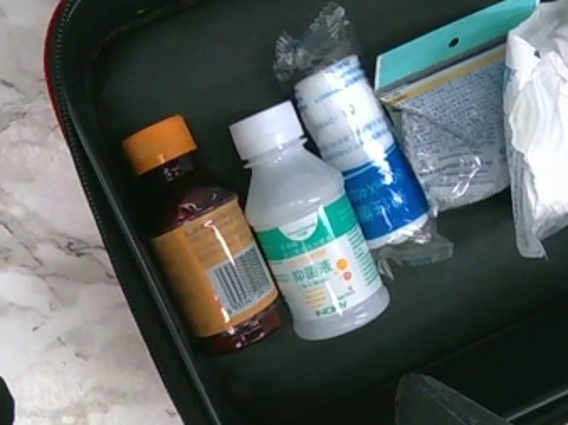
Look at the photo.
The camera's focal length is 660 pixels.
Edge to edge, the white bottle at column 299, row 212 spans 4.2 cm.
Taking its longest dimension, the white bottle at column 299, row 212 measures about 10.0 cm.
The segment joining the white bottle at column 299, row 212 and the orange-capped brown bottle at column 205, row 249 has a length of 4.2 cm.
